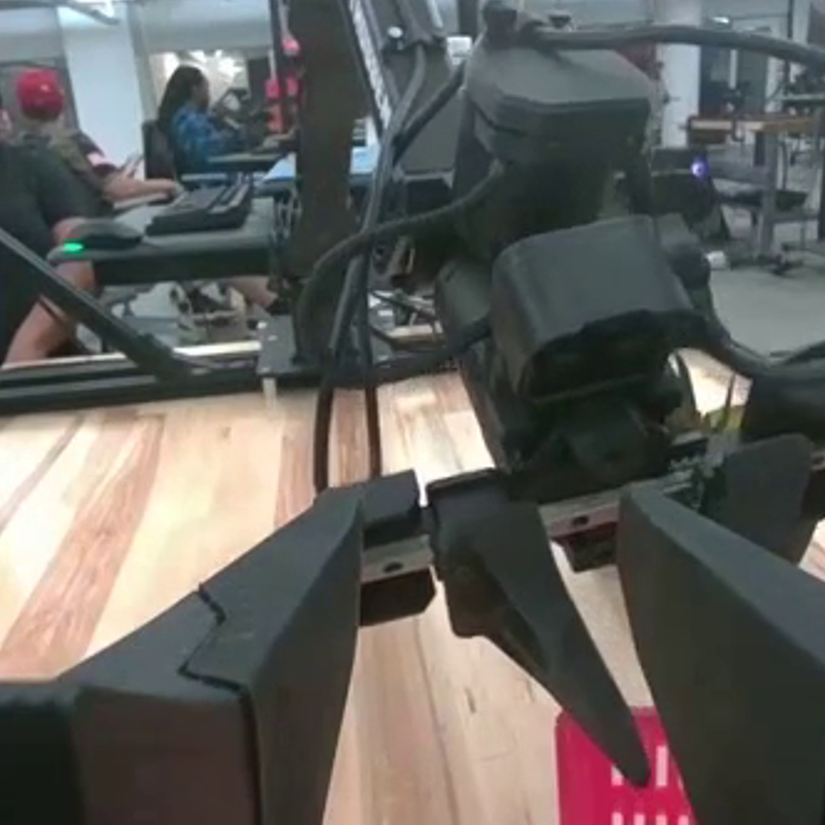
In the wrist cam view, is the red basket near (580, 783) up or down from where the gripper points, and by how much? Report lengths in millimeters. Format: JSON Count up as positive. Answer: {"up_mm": -153}
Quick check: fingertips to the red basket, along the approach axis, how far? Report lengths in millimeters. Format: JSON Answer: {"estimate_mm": 99}
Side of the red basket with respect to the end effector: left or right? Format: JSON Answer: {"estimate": "right"}
